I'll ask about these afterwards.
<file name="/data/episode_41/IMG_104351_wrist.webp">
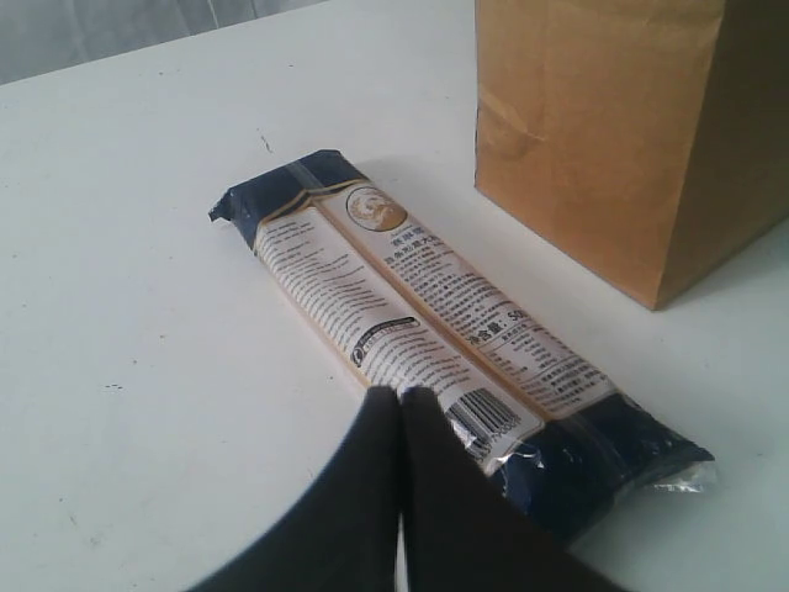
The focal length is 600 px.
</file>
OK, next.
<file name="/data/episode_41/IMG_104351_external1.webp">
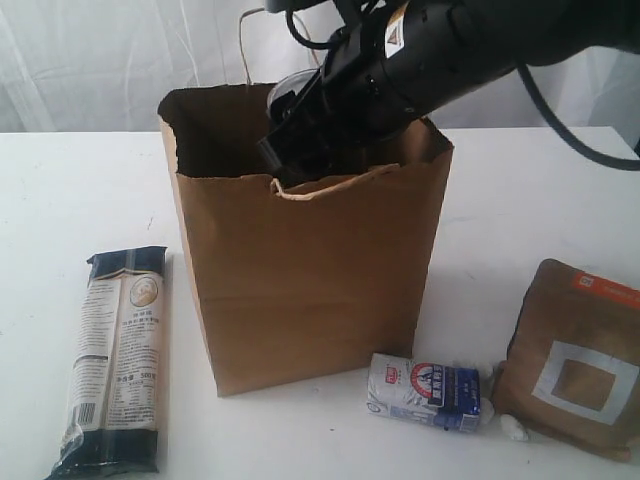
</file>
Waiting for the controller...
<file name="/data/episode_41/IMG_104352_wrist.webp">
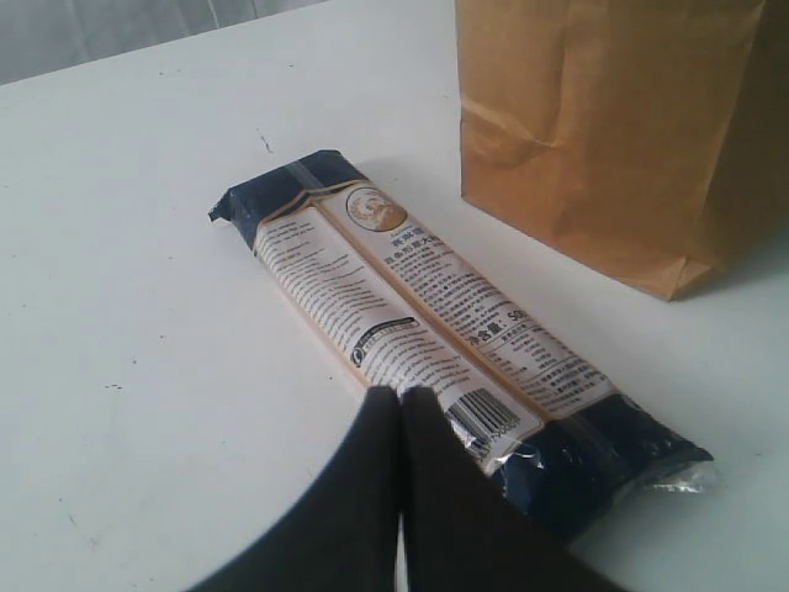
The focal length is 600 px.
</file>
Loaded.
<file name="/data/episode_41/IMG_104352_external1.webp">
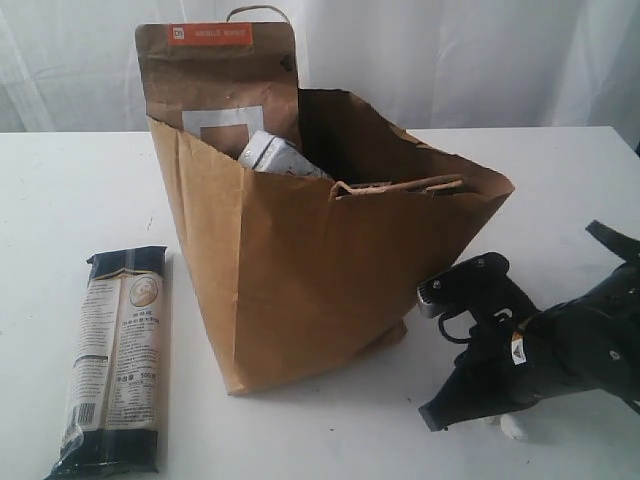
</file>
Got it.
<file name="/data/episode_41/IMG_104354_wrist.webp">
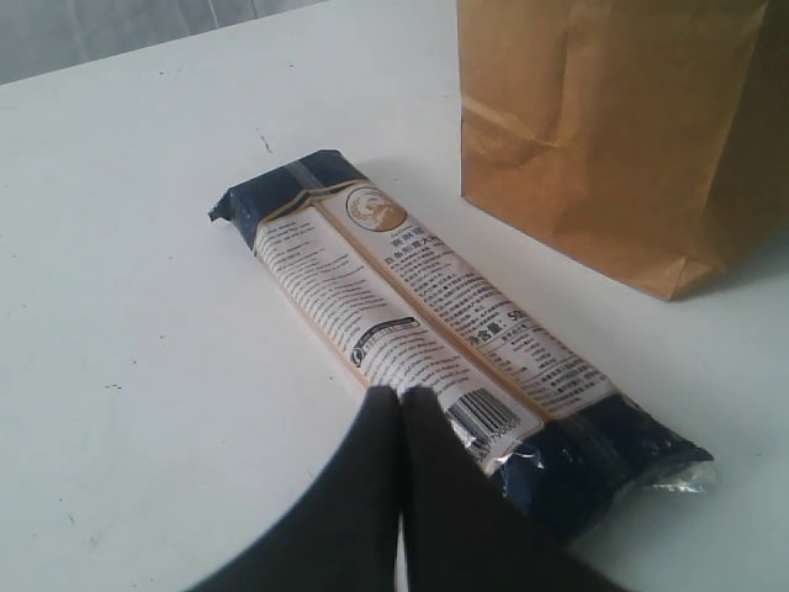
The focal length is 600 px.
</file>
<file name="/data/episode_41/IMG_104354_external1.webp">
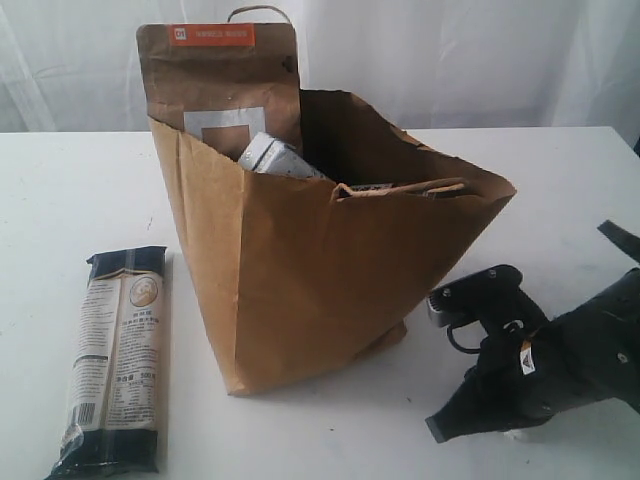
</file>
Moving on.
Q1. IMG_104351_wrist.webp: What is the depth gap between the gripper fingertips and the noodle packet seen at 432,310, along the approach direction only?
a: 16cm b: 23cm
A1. a

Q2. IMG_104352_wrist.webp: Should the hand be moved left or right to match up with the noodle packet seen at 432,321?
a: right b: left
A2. a

